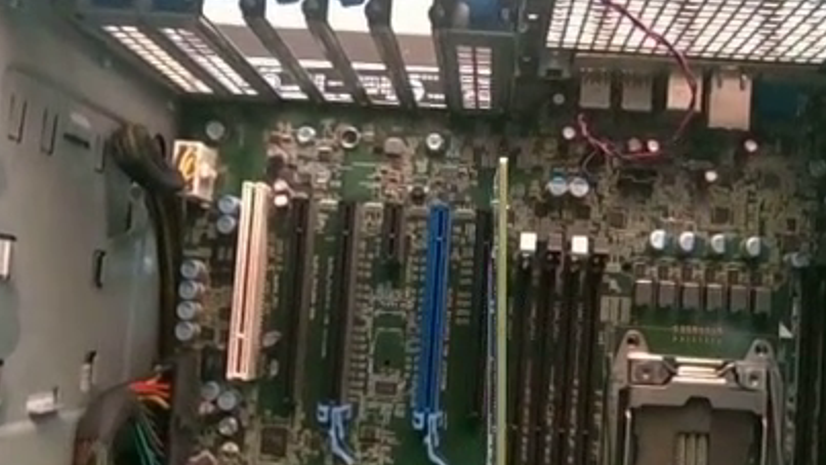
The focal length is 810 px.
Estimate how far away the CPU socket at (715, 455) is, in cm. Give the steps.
Real span ≈ 7.5 cm
Opposite edges: (608, 449), (782, 460)
Span in pixels = √((782 - 608)² + (460 - 449)²) = 174 px
Depth = focal length × real span / span in pixels = 810 × 7.5 / 174 = 34.9 cm
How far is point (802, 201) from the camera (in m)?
0.36
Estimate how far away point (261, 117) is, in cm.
36.6
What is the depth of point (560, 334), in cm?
35.3
